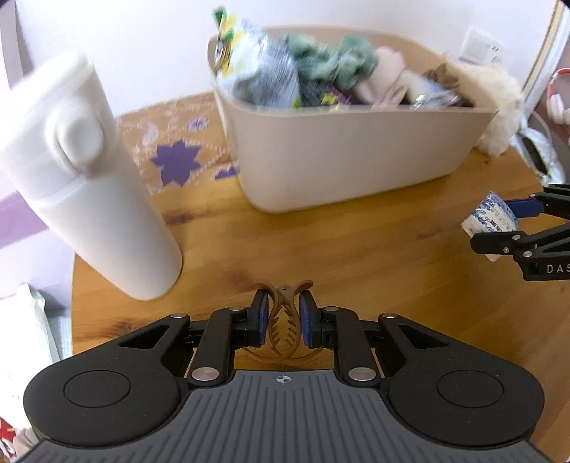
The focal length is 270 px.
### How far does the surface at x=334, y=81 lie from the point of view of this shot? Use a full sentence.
Looking through the camera, the surface at x=334, y=81 is about 7.7 inches away.

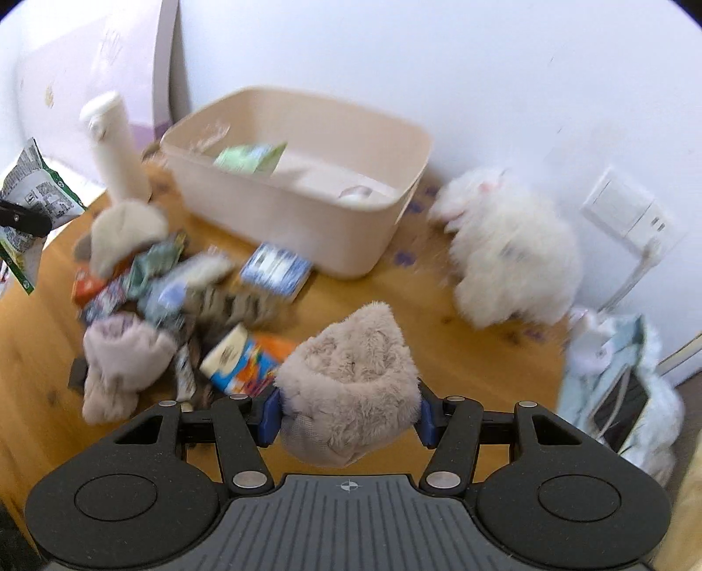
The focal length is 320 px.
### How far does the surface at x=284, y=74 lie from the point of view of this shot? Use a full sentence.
Looking through the camera, the surface at x=284, y=74 is about 16.4 inches away.

